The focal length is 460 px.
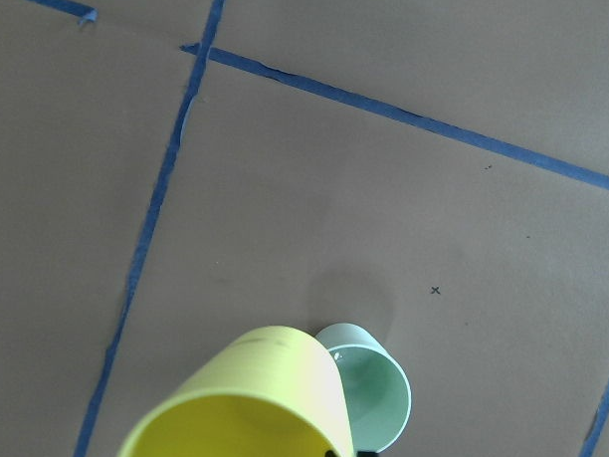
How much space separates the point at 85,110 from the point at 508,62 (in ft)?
1.104

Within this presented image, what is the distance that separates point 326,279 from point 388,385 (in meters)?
0.094

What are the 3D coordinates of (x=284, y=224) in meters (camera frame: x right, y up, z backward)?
(-0.016, 0.003, -0.370)

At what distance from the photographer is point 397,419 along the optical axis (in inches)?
11.81

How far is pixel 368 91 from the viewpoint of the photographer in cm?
36.2

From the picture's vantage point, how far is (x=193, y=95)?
365 millimetres

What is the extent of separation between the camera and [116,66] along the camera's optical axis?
365 mm

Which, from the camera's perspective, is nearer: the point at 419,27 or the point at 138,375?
the point at 419,27

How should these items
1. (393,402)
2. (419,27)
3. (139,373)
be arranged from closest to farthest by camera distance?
(393,402)
(419,27)
(139,373)

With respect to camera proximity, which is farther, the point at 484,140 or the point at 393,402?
the point at 484,140

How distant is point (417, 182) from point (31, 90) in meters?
0.316

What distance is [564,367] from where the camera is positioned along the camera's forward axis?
37.5 centimetres

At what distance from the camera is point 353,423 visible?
0.330 meters

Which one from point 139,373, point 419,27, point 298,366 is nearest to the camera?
point 298,366

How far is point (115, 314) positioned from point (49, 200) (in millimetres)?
107

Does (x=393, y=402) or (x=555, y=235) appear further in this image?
(x=555, y=235)

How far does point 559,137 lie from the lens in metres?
0.361

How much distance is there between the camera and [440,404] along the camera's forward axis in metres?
0.379

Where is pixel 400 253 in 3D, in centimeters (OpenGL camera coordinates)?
(7.7, -2.0, -37.0)

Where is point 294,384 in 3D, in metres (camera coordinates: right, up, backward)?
(-0.004, -0.054, -0.158)

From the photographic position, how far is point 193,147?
0.367 meters

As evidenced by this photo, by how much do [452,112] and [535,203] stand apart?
0.325 ft

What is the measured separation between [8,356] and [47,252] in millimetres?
95
